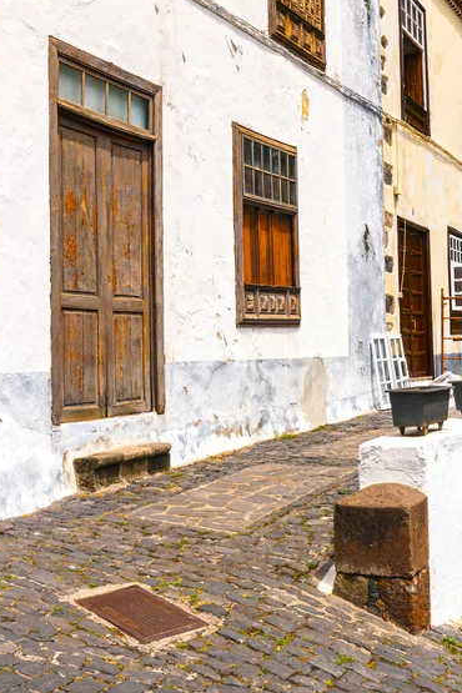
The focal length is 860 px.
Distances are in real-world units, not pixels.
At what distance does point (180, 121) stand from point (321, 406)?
372cm

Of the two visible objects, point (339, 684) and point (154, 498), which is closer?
point (339, 684)

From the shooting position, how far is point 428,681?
3721 mm

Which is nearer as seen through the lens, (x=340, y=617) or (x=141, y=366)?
(x=340, y=617)

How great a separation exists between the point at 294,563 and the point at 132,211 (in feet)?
11.4

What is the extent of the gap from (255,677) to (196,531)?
1877 mm

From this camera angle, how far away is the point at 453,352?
1425cm

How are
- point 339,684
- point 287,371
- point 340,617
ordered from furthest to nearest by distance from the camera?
point 287,371 → point 340,617 → point 339,684

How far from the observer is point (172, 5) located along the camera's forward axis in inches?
293

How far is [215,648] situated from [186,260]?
4465 millimetres

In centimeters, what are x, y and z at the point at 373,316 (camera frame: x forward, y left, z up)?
(1110, -185, 39)

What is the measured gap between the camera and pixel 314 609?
419 cm

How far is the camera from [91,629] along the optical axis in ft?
12.1

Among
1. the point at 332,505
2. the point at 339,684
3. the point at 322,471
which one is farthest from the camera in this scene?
the point at 322,471

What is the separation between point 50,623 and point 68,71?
4189mm

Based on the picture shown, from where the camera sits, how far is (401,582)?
14.0 ft

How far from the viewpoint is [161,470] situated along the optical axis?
6.96m

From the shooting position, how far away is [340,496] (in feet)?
19.7

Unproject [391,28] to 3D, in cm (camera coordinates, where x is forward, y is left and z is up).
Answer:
(1230, -231, 459)

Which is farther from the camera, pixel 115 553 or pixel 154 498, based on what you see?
pixel 154 498

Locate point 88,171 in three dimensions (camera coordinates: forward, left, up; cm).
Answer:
(658, 110, 134)

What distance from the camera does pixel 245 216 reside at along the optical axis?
28.3ft

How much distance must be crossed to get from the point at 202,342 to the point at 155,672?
4580 millimetres
